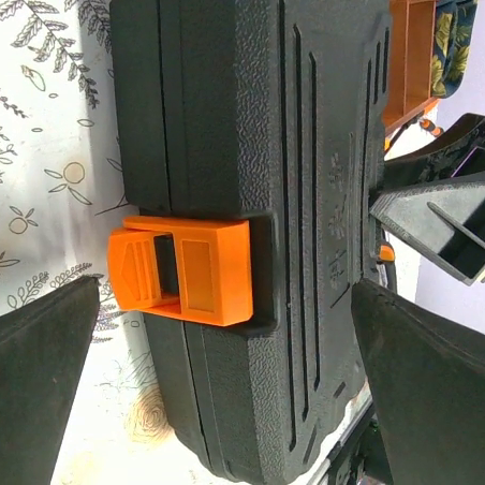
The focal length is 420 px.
Along the gripper's pointing axis, does a displacement of 1.5 cm bring the fingertips beyond the plane level with the tool case at pixel (250, 72)?
no
As the frame is displayed, does the orange latch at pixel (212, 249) sit down or up from the tool case at pixel (250, 72)?
down
